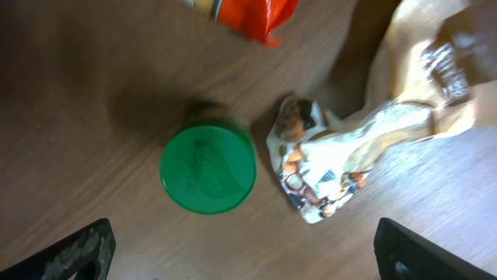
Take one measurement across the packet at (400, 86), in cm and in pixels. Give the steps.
True span ≈ 20.4 cm
Endpoints: (273, 167), (478, 38)
Span in pixels = √((478 − 273)² + (167 − 38)²) = 242 px
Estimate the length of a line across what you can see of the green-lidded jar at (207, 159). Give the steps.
True span ≈ 6.3 cm
Endpoints: (177, 134), (249, 194)
Span in pixels = √((249 − 177)² + (194 − 134)²) = 94 px
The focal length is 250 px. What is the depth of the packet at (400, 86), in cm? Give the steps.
Depth = focal length × true span / span in pixels = 250 × 20.4 / 242 = 21.1 cm
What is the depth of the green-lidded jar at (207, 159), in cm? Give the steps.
Depth = focal length × true span / span in pixels = 250 × 6.3 / 94 = 16.8 cm
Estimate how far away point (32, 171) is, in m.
0.25
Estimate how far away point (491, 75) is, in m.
0.22
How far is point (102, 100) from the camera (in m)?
0.23
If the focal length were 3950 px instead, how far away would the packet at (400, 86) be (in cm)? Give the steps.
Depth = focal length × true span / span in pixels = 3950 × 20.4 / 242 = 333.0 cm
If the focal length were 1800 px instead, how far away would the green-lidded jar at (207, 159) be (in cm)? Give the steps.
Depth = focal length × true span / span in pixels = 1800 × 6.3 / 94 = 120.6 cm
